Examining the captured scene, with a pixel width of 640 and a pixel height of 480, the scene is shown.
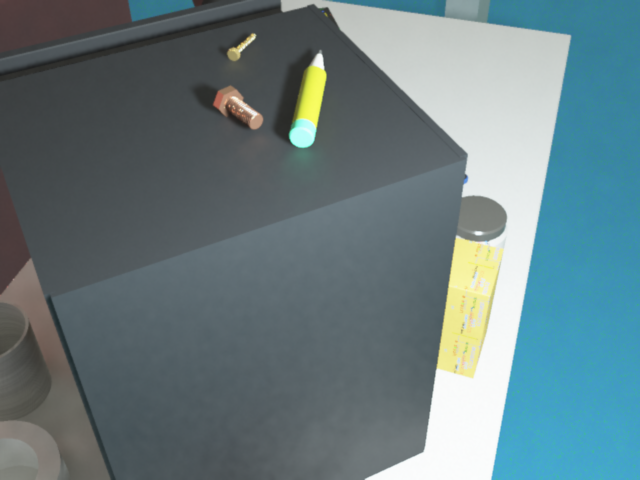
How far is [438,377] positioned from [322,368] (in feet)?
0.893

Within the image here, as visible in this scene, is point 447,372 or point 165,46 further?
point 447,372

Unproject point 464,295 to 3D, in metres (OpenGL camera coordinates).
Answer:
(0.139, -0.053, -0.781)

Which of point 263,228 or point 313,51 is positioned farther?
point 313,51

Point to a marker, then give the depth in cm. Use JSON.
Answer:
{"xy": [308, 103], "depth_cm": 56.5}

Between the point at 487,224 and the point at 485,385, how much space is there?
173 millimetres

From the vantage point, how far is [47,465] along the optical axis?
737 millimetres

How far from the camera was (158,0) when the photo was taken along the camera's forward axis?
307.8 cm

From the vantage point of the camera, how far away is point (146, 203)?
51.6 cm

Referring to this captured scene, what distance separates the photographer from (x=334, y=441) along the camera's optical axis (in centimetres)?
70.4

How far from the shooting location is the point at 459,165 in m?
0.546

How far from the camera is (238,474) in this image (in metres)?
0.667

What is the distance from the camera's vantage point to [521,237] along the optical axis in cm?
101.7

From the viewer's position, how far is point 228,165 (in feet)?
1.782

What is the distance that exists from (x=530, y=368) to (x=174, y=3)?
6.554 ft

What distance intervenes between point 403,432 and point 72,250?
1.275 ft

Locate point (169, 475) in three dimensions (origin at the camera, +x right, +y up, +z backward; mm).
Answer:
(-116, -181, -623)

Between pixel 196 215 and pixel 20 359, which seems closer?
pixel 196 215
